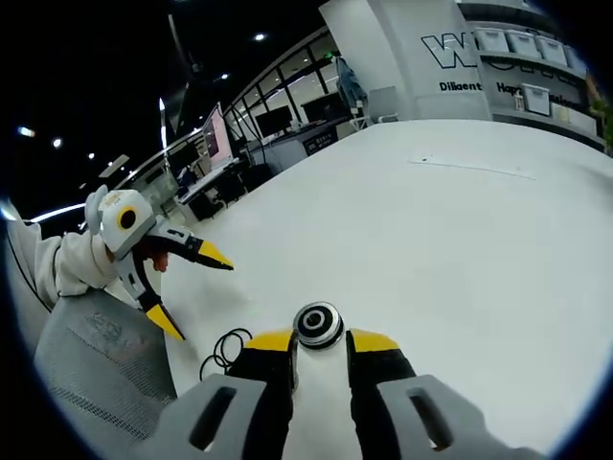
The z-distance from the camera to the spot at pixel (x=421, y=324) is 136 mm.
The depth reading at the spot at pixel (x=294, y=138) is 1949 mm.
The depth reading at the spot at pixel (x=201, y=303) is 262 mm.
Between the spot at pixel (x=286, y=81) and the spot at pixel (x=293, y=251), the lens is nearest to the spot at pixel (x=293, y=251).
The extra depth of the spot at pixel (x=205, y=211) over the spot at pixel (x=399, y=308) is 3281 mm.
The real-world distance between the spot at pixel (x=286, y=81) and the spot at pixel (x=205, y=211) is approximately 3113 mm.
